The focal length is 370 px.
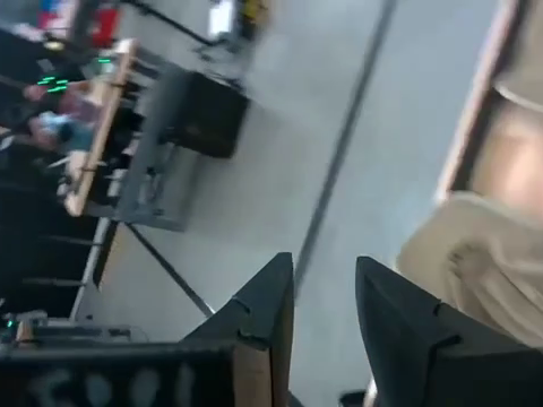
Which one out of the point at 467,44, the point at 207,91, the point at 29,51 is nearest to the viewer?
the point at 467,44

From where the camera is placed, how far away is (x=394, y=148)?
1616 millimetres

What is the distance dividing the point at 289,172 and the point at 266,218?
316 mm

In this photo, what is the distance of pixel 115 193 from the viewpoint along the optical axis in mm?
2938

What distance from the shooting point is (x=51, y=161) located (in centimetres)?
296.8

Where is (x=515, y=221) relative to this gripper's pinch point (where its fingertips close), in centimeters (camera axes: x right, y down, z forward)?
(27.0, 0.1, 30.3)

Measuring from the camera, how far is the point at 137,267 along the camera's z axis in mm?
3639

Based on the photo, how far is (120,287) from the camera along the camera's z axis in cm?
386.3

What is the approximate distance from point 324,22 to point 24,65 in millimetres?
3173

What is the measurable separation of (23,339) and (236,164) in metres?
2.243

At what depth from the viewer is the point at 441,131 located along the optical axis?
1446 mm

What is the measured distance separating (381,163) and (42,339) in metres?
3.151

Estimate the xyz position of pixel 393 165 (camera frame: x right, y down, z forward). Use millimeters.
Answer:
(542, -169, 1599)

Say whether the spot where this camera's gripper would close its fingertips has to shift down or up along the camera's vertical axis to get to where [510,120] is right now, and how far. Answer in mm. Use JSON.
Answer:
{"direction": "up", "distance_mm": 130}

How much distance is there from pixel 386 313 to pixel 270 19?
119.45 inches

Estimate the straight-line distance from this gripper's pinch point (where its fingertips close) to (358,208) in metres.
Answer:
1.643

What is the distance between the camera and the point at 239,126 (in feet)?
8.829

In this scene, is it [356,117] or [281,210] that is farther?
[281,210]

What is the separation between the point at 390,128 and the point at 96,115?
196.8cm

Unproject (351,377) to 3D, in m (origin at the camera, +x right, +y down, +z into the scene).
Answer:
(0.337, 0.733, 1.514)

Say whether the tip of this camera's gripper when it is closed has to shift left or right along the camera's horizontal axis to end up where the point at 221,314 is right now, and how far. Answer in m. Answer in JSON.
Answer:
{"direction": "left", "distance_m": 0.027}

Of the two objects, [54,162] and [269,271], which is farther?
[54,162]

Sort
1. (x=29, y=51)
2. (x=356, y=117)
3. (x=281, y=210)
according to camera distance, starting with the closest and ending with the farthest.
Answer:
(x=356, y=117) < (x=281, y=210) < (x=29, y=51)

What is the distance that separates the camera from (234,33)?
117.89 inches

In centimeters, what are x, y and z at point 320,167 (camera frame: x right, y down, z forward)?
(26.8, -19.2, 197.3)

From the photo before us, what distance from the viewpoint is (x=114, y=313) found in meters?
3.811

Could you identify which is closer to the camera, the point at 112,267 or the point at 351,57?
the point at 351,57
